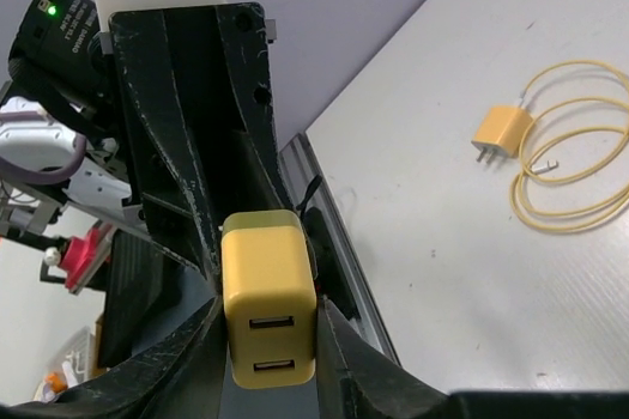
**Rebuilding this photo as paper cutout layers, should the yellow plug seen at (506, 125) be placed behind the yellow adapter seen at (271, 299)?**
yes

**With a horizontal ruler's zero at the left edge of the photo, which has the smaller reading, the yellow plug or the yellow adapter?**
the yellow adapter

**Rotating the picture 90 degrees counterclockwise, which would sit farther right, the yellow adapter or the yellow plug?**
the yellow adapter

**In this photo, which way should my eyes move to go from the yellow adapter to the yellow plug, right or left?**
right

